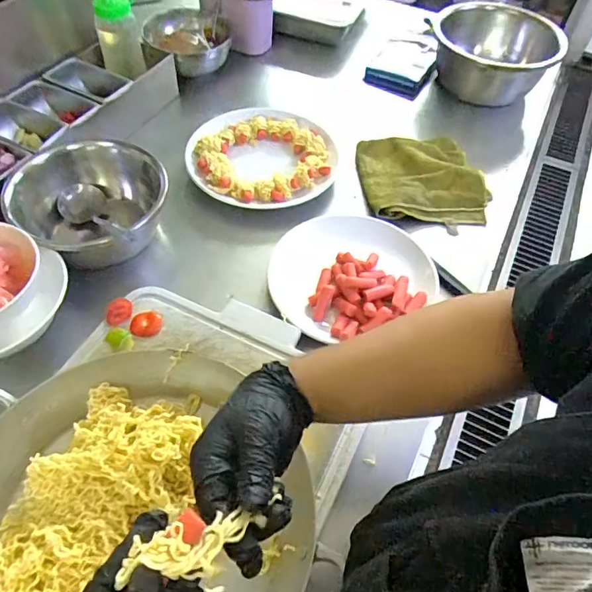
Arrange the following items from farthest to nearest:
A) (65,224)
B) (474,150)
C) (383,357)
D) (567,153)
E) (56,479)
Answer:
(567,153) → (474,150) → (65,224) → (56,479) → (383,357)

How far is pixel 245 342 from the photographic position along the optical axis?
604 millimetres

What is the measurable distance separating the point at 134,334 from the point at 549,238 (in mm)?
2539

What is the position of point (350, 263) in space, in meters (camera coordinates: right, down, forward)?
(0.077, -0.046, 0.683)

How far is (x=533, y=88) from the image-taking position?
36.56 inches

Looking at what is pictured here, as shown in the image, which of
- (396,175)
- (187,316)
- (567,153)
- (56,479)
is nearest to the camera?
(56,479)

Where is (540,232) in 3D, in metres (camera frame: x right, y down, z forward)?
(1.288, -0.334, 2.544)

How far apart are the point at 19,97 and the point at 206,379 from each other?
2.245ft

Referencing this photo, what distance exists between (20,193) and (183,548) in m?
0.555

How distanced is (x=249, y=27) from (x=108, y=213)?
0.607m

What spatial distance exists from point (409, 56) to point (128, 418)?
983mm

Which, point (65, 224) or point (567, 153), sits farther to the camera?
point (567, 153)

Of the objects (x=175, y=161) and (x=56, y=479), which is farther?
(x=175, y=161)

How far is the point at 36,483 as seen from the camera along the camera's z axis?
45.1cm

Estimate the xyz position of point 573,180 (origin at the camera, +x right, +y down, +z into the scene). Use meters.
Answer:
(1.370, -0.570, 2.377)

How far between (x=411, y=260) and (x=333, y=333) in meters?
0.189

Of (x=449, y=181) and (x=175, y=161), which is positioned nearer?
(x=449, y=181)

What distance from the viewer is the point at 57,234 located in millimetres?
731

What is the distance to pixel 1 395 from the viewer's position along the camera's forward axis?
470 millimetres

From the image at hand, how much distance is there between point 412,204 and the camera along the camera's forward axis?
787 mm

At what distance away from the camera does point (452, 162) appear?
832 mm

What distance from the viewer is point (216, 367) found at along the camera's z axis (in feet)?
1.698

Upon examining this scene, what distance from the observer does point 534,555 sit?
199mm
